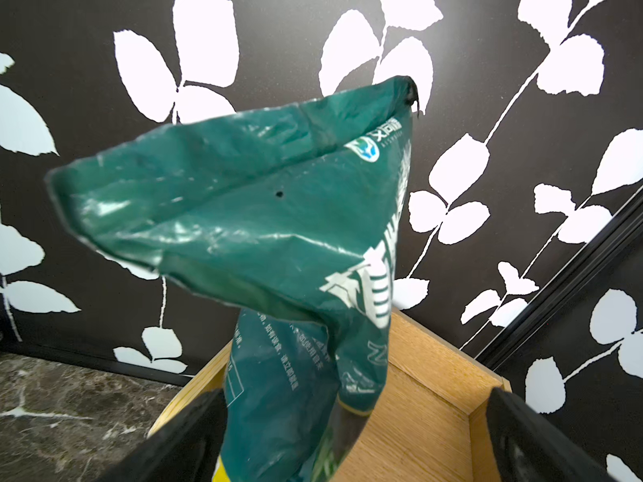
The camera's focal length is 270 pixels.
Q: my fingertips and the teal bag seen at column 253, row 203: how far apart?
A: 2.8 in
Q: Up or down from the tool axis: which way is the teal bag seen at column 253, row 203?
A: up
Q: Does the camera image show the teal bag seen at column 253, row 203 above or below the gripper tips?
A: above
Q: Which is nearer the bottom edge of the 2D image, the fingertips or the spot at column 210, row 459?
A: the spot at column 210, row 459
